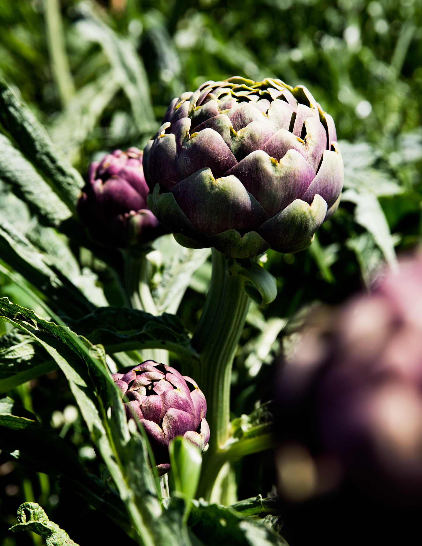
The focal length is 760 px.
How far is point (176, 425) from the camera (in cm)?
34.2
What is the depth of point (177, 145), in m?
0.35
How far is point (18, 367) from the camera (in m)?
0.39
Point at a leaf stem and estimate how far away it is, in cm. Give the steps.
Location: (220, 346)
Opposite edges: (201, 491), (227, 257)
Size in pixels = √((227 - 201)² + (491 - 257)²) = 235 px
True size ≈ 12.5 cm
Distance from the camera = focal length × true size / size in pixels = 760 × 12.5 / 235 = 40.4 cm
